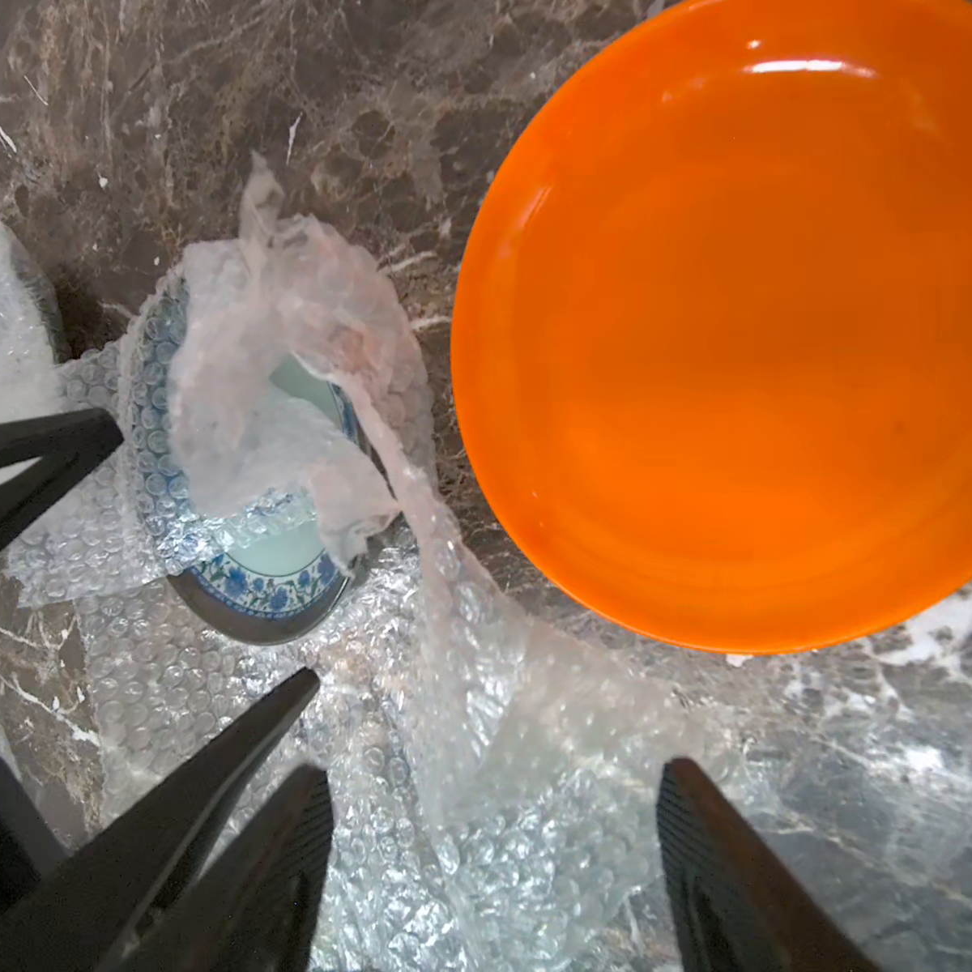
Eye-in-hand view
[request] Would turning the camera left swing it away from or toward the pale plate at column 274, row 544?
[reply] toward
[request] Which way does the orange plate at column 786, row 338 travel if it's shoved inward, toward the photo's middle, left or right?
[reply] left
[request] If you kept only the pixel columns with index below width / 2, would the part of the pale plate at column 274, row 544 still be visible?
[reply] yes
